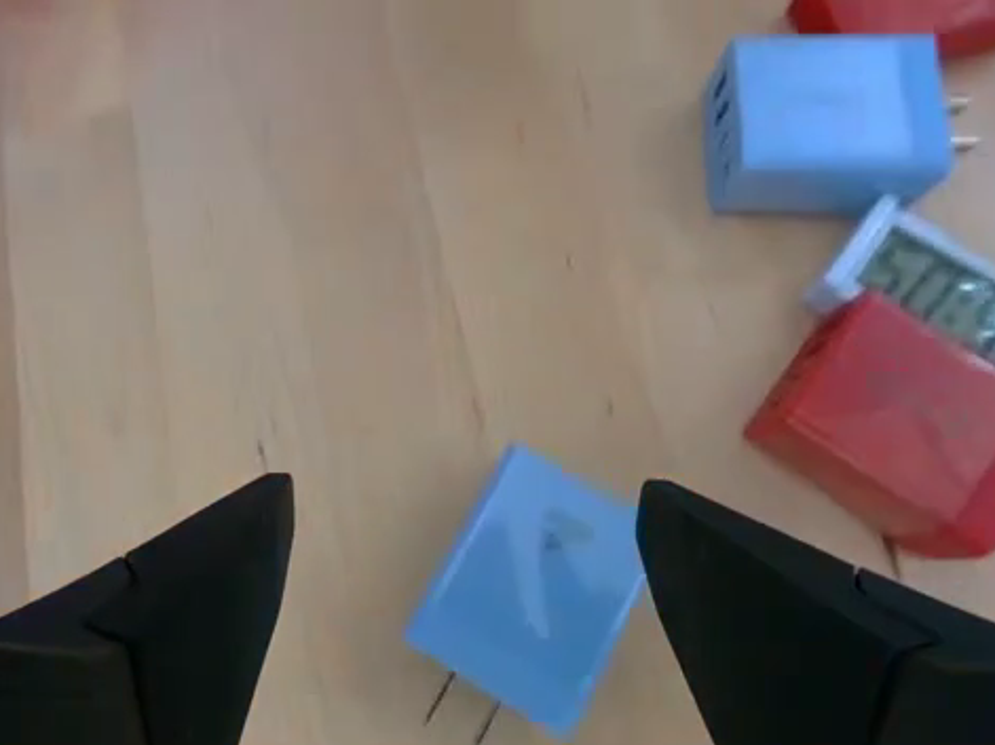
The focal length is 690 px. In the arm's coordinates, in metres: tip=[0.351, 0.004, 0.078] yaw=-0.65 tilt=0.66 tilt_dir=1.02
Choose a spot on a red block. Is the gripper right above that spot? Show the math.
Red block: at (915, 431)
Where the gripper would land: (462, 540)
Offset right in the image ≈ 0.112 m
Offset up in the image ≈ 0.025 m
Image right, in the arm's axes = (cos(yaw), sin(yaw)) = (cos(-0.65), sin(-0.65)) = (0.796, -0.605)
Image up, in the arm's axes = (-sin(yaw), cos(yaw)) = (0.605, 0.796)
Move = offset right · image right + offset up · image up = 0.112 · (0.796, -0.605) + 0.025 · (0.605, 0.796) = (0.104, -0.048) m
Goal = tip + move = (0.351, 0.004) + (0.104, -0.048) = (0.455, -0.044) m
Length of the move = √(0.104² + (-0.048)²) = 0.115 m
Lined up (within 0.02 m)? 0.115 ≥ 0.02, so no
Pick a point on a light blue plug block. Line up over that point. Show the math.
Light blue plug block: at (535, 589)
Where the gripper would land: (462, 540)
Offset right in the image ≈ 0.018 m
Offset up in the image ≈ -0.012 m
Image right, in the arm's axes = (cos(yaw), sin(yaw)) = (cos(-0.65), sin(-0.65)) = (0.796, -0.605)
Image up, in the arm's axes = (-sin(yaw), cos(yaw)) = (0.605, 0.796)
Move = offset right · image right + offset up · image up = 0.018 · (0.796, -0.605) + (-0.012) · (0.605, 0.796) = (0.007, -0.020) m
Goal = tip + move = (0.351, 0.004) + (0.007, -0.020) = (0.358, -0.016) m
Length of the move = √(0.007² + (-0.020)²) = 0.021 m
Lined up before the move (within 0.02 m)? 0.021 ≥ 0.02, so no
